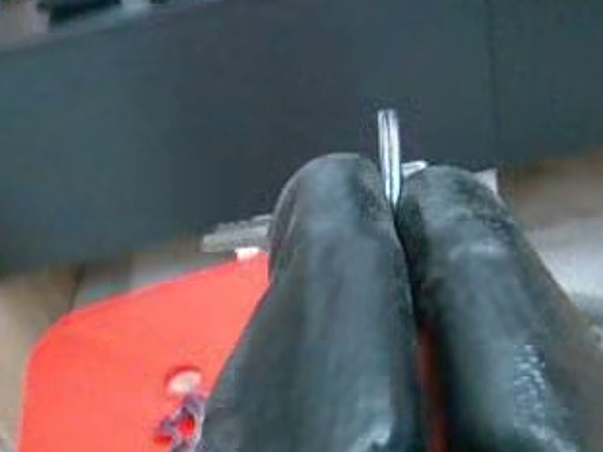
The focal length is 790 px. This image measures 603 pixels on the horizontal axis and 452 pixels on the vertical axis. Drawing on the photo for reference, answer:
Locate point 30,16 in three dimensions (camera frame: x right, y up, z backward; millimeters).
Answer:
(-361, 280, -1077)

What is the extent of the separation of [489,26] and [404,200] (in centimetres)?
99.6

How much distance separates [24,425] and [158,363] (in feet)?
0.365

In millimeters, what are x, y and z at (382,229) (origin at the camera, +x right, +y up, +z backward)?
(8, 0, -74)

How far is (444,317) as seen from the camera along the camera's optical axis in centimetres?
6.6

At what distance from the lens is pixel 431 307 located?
2.69 inches

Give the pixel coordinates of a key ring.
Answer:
(388,144)

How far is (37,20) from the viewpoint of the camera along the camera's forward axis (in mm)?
1054

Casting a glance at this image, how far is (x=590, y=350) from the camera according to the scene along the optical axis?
6.6 centimetres

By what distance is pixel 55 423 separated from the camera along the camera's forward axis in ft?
2.024

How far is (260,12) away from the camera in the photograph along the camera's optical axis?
99.6cm

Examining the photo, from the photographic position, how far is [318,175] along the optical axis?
8.7cm

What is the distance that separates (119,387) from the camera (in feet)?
2.079
